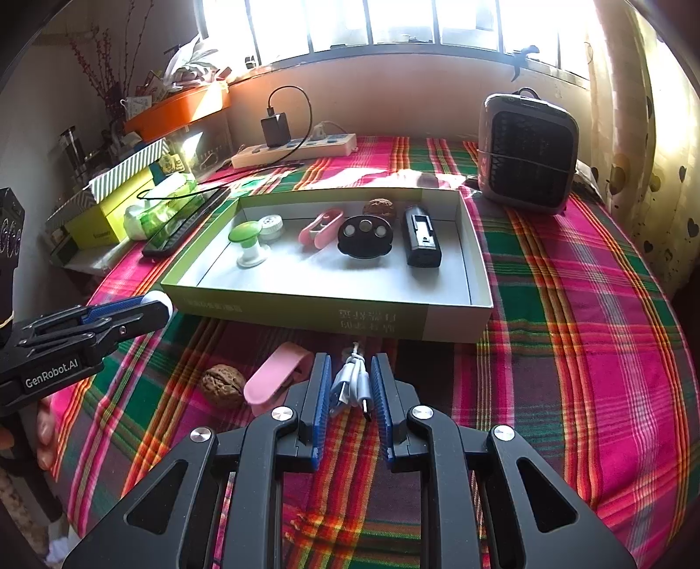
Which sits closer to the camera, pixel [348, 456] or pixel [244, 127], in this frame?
pixel [348, 456]
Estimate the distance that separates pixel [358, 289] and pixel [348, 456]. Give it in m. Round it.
about 0.12 m
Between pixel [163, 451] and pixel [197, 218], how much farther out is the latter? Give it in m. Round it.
about 0.20 m
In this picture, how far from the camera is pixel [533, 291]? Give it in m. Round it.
about 0.18 m
